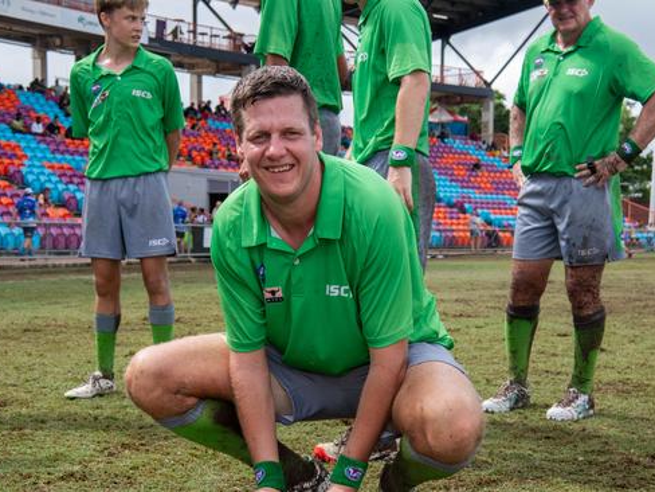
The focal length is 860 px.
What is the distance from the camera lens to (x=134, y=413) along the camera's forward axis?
4.68m

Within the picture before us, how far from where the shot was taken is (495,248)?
104 feet

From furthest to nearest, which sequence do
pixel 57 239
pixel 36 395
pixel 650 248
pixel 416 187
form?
pixel 650 248, pixel 57 239, pixel 36 395, pixel 416 187

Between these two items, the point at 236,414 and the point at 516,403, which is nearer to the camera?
the point at 236,414

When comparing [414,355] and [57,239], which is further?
[57,239]

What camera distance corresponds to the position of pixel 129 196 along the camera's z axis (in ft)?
17.0

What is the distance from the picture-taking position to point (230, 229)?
2.85 meters

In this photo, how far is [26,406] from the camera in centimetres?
482

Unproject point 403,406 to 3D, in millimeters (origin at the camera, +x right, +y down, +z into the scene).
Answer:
(247, 522, 2809)

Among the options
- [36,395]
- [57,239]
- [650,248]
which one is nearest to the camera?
[36,395]

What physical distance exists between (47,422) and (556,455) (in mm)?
2527

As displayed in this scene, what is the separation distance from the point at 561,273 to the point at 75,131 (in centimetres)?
1392

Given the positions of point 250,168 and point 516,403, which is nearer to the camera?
point 250,168

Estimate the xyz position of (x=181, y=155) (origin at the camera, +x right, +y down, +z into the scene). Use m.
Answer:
(-4.97, -3.09, 29.52)

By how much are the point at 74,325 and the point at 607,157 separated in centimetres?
566

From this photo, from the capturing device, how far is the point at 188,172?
1103 inches

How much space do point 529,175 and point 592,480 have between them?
204cm

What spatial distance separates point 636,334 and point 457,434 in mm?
5937

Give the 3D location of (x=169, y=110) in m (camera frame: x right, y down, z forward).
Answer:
(-0.99, -0.84, 5.41)

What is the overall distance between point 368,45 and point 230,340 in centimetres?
188

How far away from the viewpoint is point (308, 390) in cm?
307

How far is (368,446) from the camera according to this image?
278 cm

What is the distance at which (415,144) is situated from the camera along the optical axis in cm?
395
